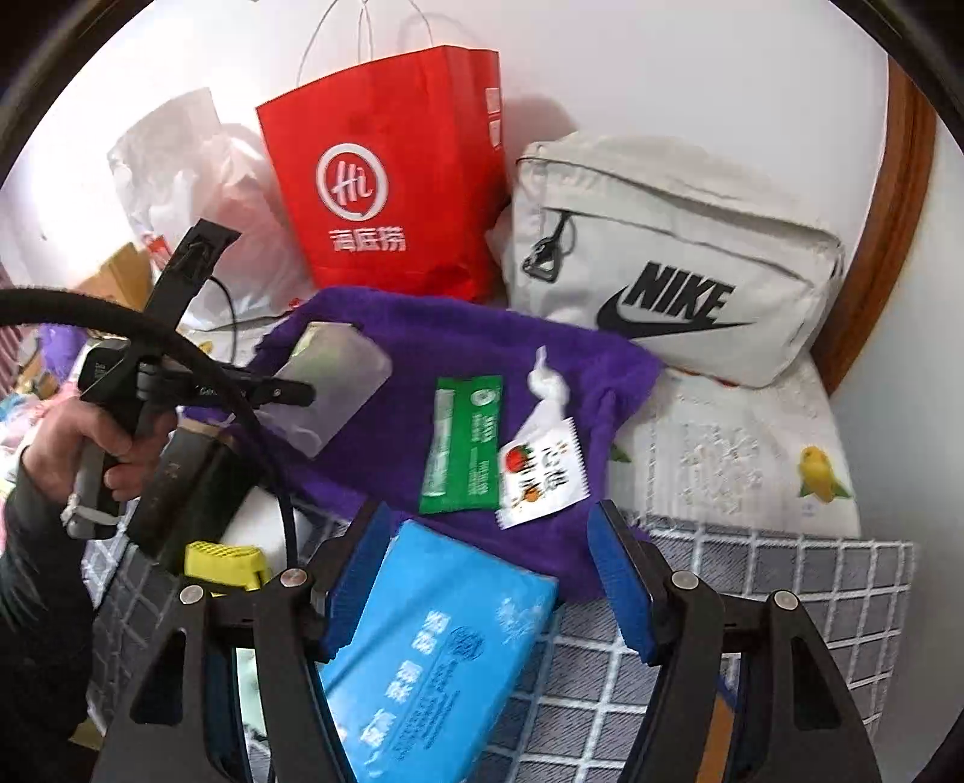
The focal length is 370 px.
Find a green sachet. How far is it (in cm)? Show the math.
Position in the image: (464, 447)
Opposite edges: (430, 444), (498, 446)
Span in pixels = √((498 - 430)² + (446 - 444)²) = 68 px
Real span ≈ 5.1 cm
Distance from the camera = focal length · real span / span in pixels = 370 · 5.1 / 68 = 27.7 cm
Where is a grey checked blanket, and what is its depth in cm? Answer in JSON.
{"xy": [754, 590], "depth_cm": 18.0}
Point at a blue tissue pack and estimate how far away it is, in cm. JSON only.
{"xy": [432, 657], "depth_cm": 14.1}
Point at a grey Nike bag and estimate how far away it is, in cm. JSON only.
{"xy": [661, 259], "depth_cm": 25.9}
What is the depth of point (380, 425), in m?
0.295
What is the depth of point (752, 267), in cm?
24.0
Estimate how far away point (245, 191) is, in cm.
32.7
